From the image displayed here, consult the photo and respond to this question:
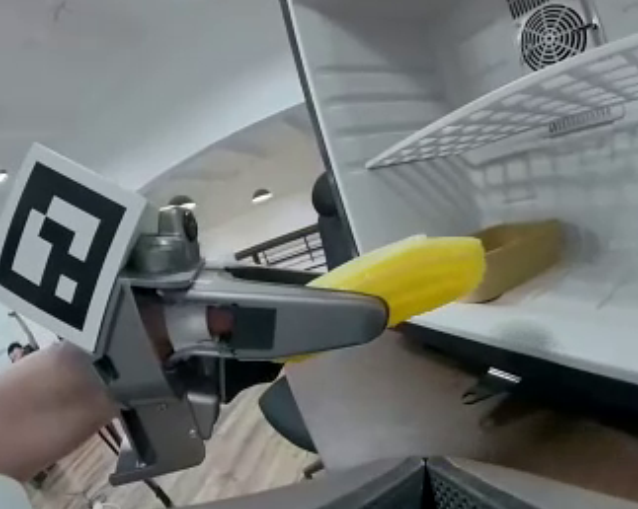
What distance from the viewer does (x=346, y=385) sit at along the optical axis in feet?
1.049

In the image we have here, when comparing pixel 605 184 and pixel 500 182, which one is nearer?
pixel 605 184

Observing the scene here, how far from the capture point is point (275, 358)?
5.56 inches

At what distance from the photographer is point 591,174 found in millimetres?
237

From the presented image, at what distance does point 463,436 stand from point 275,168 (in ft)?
13.796

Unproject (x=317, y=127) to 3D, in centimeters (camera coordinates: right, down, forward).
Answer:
(-0.8, -15.1, 36.1)

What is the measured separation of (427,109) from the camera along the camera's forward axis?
386mm

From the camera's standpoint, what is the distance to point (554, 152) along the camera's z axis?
0.276 meters

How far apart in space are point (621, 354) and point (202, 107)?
3.655 metres

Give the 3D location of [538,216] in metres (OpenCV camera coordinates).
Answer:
(0.272, -0.060, 0.315)

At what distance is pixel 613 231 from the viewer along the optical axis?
0.728 feet

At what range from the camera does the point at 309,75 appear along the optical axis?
0.347 metres

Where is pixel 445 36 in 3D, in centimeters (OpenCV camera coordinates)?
(15.3, -32.2, 36.6)

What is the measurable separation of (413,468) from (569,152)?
36.2cm

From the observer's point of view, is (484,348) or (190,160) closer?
(484,348)

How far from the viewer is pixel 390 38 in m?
0.368

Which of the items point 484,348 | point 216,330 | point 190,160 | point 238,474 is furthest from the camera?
point 190,160

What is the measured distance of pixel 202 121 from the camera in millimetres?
3153

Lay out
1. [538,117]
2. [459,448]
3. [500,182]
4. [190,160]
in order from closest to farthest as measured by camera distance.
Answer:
[459,448] < [538,117] < [500,182] < [190,160]

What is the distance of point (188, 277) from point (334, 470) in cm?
18.0

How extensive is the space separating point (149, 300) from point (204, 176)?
4.663 m

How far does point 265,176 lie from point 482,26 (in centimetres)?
403.8

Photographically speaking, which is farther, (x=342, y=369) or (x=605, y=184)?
(x=342, y=369)
